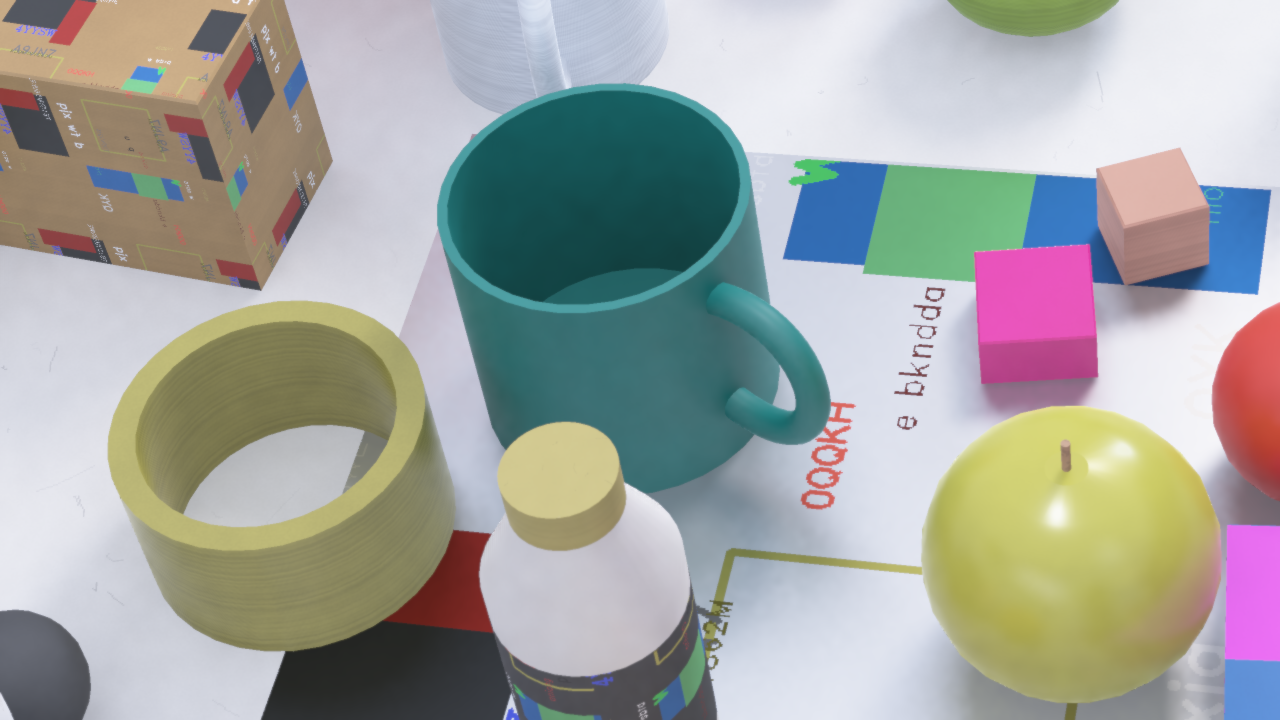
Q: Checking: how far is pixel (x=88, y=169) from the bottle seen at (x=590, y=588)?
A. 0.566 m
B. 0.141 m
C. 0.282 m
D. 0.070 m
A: C
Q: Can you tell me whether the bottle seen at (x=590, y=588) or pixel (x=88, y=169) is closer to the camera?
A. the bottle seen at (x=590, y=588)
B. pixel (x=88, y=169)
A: A
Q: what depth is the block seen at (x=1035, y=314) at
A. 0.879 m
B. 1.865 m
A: A
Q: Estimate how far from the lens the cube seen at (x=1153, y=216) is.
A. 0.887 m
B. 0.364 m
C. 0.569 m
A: A
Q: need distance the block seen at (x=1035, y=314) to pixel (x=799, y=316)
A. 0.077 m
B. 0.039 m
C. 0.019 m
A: A
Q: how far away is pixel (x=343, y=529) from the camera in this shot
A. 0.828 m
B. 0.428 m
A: A
